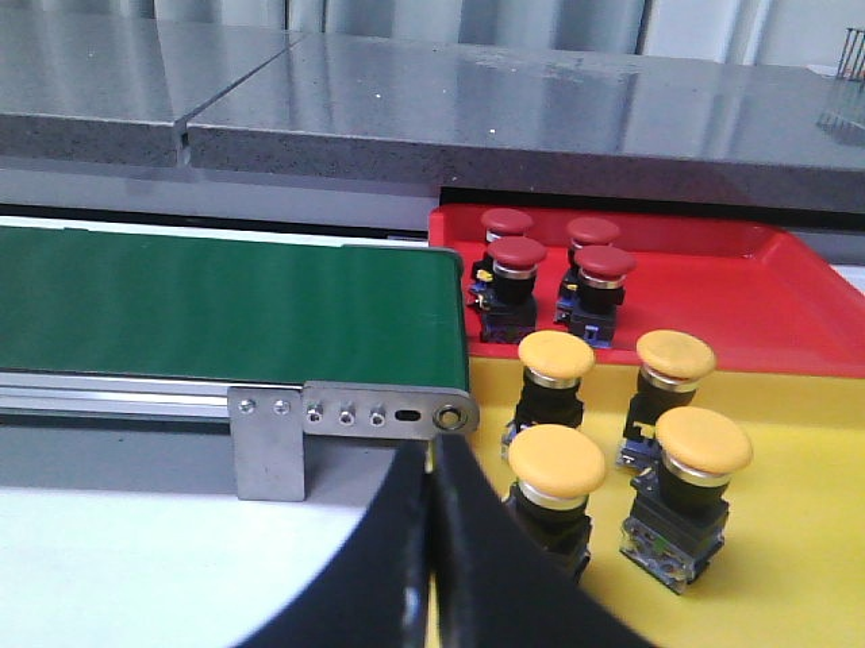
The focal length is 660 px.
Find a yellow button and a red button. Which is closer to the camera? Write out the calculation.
Yellow button: pixel (557, 459), depth ~ 25.8 cm
Red button: pixel (518, 253), depth ~ 42.1 cm
Comparison: 25.8 < 42.1
Closer: yellow button
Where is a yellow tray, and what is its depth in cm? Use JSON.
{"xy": [785, 581], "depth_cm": 30.6}
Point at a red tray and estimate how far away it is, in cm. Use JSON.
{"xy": [739, 284], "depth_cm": 57.1}
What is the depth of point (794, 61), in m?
1.134
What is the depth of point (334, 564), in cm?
7.6
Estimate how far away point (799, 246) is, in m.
0.573
